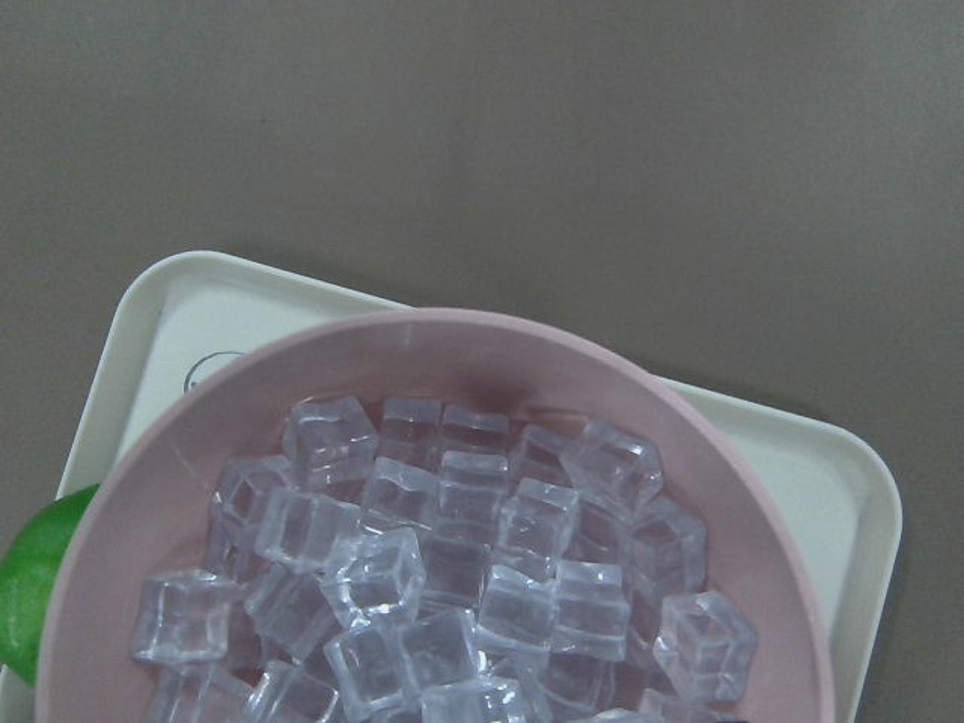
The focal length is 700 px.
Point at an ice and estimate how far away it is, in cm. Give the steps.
Pixel: (704, 646)
Edges: (654, 646), (755, 646)
Size in the image = 755 - 654 = 101 px
Physical size ≈ 2.9 cm
Distance from the camera = focal length · physical size / size in the image = 700 · 2.9 / 101 = 20.1 cm
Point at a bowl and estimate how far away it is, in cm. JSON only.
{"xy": [527, 369], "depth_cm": 20.7}
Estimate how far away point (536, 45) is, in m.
0.28
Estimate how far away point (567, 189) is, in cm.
28.1
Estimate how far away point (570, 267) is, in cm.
27.9
